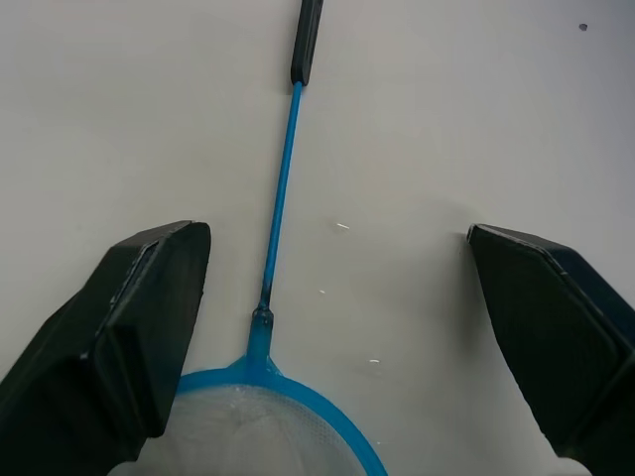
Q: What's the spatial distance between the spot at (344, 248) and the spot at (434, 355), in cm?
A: 3.4
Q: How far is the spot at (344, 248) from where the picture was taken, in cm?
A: 10.2
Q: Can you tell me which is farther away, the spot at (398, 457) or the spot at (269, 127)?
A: spot at (269, 127)
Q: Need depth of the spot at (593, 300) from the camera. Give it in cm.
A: 6.1
